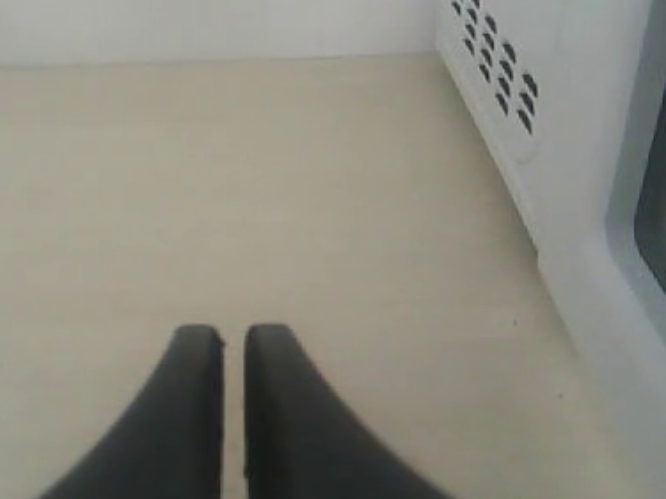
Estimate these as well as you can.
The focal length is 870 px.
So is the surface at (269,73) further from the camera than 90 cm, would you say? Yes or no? no
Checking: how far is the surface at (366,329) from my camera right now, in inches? The camera is 16.3 in from the surface at (366,329).
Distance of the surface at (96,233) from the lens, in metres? Looks like 0.465 m.
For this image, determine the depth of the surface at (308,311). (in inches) Approximately 16.6 in.
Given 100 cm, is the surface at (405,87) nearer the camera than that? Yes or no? yes
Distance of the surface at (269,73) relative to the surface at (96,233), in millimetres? Estimated: 232 mm.
